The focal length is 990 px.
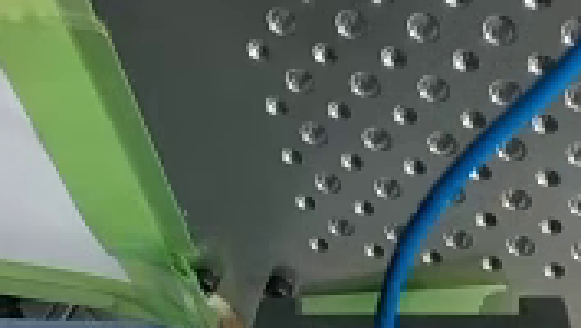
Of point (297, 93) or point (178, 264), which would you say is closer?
point (297, 93)

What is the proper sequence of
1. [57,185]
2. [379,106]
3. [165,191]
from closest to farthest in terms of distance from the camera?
[379,106] → [165,191] → [57,185]

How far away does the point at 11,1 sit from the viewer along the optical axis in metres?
0.313

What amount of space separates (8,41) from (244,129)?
0.079 meters

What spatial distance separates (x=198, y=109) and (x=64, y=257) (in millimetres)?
128

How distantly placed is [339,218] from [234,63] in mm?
66

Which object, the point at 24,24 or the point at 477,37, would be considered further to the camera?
the point at 24,24

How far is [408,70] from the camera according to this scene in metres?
0.274

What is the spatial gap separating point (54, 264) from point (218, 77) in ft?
0.512

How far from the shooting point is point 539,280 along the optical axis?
12.48 inches

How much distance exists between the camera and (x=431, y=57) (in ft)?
0.879

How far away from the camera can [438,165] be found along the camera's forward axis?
295mm

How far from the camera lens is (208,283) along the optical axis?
1.250 ft

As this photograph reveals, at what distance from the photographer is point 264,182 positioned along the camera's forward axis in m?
0.329

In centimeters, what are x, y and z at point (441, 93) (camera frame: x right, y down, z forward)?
(4.3, -2.0, 27.7)

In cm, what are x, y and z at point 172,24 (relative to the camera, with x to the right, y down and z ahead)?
(-3.4, -4.0, 29.5)

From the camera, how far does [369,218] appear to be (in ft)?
1.060
